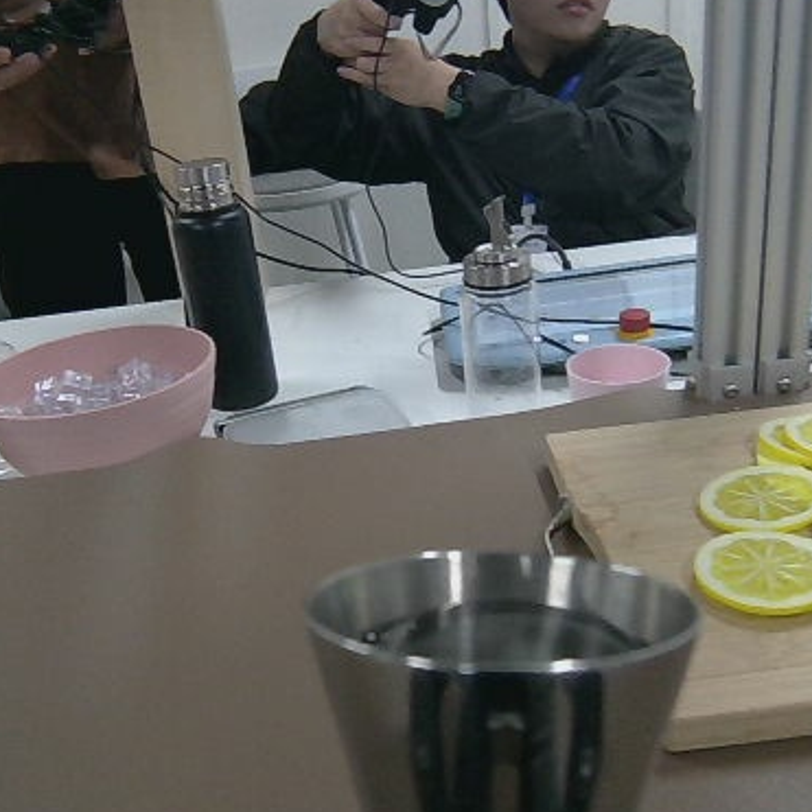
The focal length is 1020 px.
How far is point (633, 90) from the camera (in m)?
1.430
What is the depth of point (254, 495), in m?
0.588
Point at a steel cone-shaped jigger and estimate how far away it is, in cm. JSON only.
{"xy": [504, 686], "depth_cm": 16.3}
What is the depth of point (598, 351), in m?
0.789
